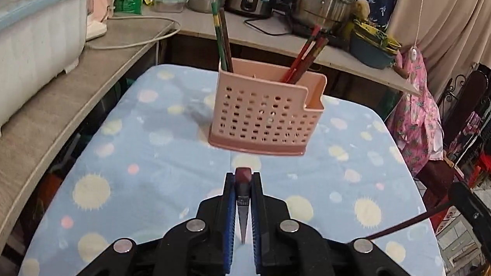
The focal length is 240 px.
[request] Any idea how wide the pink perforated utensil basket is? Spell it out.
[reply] eighteen centimetres
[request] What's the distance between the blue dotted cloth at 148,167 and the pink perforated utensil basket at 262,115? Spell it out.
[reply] twenty centimetres
